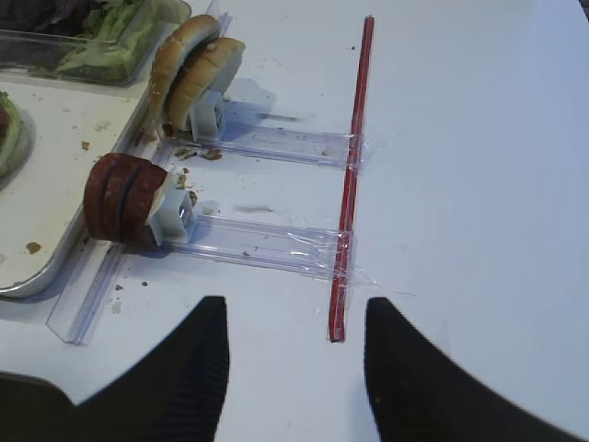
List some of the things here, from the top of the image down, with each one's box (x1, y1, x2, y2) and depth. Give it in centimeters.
1. clear plastic container: [0, 0, 191, 86], 42.7 cm
2. white tray: [0, 0, 191, 297], 41.0 cm
3. clear plastic rail: [47, 0, 366, 344], 32.3 cm
4. green lettuce: [54, 2, 156, 83], 42.8 cm
5. red strip: [329, 17, 374, 343], 32.3 cm
6. white plastic block: [190, 90, 225, 142], 37.7 cm
7. green lettuce: [0, 92, 24, 177], 36.7 cm
8. brown burger patty: [0, 106, 11, 145], 38.1 cm
9. brown burger patty: [83, 154, 122, 240], 29.1 cm
10. brown burger patty: [101, 157, 151, 242], 29.6 cm
11. brown burger patty: [121, 164, 167, 247], 30.1 cm
12. white plastic block: [147, 172, 196, 246], 31.0 cm

